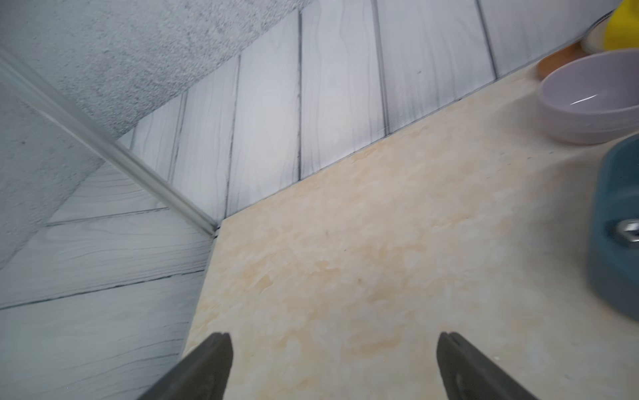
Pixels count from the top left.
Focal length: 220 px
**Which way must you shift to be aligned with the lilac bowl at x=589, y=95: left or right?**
right

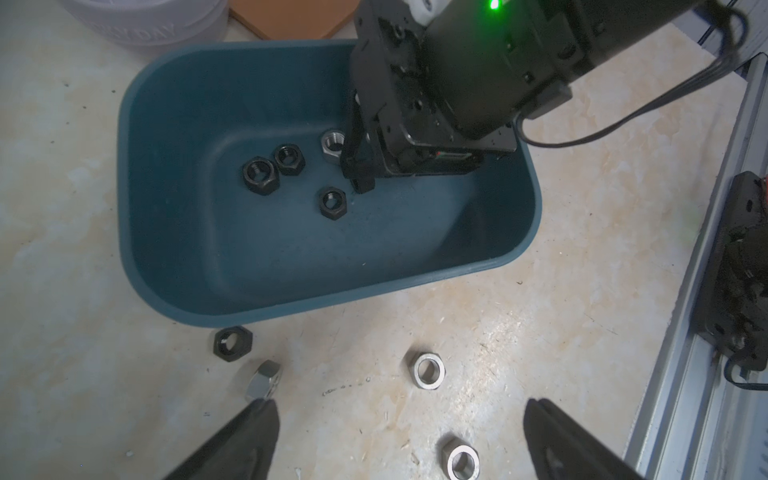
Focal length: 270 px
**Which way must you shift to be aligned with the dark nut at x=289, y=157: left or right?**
left

